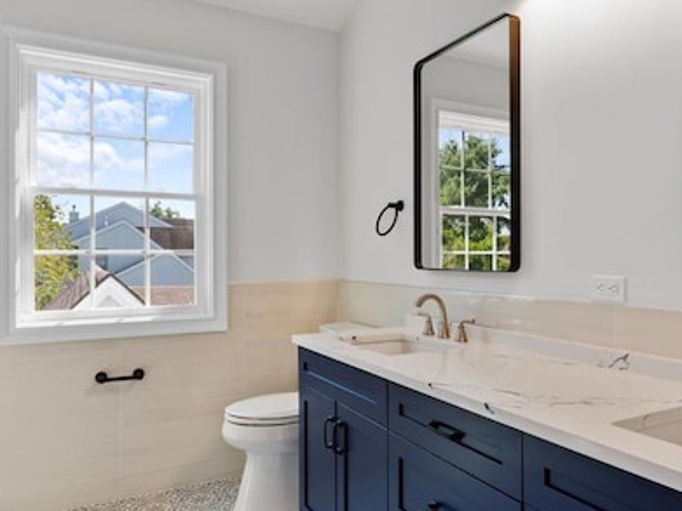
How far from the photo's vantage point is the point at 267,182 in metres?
3.16

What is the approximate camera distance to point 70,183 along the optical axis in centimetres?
279

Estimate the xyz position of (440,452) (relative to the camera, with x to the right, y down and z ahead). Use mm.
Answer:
(281, 553, 1509)

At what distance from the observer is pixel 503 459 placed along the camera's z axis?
4.21 feet

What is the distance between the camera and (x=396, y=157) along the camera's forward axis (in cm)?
277

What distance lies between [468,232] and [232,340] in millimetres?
1491

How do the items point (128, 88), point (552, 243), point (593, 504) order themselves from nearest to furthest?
point (593, 504) → point (552, 243) → point (128, 88)

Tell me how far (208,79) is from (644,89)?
2205mm

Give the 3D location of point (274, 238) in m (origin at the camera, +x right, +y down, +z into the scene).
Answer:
(-0.38, -0.10, 3.17)

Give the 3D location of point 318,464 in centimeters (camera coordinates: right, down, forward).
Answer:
(-9, 86, 222)

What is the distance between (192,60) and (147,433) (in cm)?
198

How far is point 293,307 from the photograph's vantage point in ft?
10.6

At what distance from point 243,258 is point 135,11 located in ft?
4.55

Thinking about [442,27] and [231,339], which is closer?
[442,27]

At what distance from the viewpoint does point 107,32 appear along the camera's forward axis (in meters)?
2.79

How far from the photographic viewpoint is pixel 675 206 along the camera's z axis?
1522 mm

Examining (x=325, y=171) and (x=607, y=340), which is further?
(x=325, y=171)

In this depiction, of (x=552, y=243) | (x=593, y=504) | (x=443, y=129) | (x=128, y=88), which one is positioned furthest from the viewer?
(x=128, y=88)

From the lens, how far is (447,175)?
7.91 ft

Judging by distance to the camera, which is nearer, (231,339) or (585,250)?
(585,250)

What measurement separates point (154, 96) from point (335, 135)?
1.05 m

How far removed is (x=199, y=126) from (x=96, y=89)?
1.73ft

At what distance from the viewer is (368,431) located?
1856 millimetres
